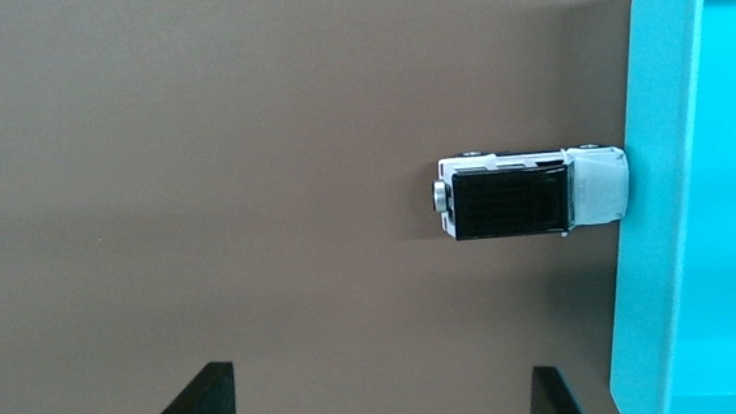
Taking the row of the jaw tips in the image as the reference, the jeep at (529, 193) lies above it.
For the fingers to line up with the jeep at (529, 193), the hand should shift 7.8 centimetres to the right.
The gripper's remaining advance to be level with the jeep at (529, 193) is 15.0 centimetres.
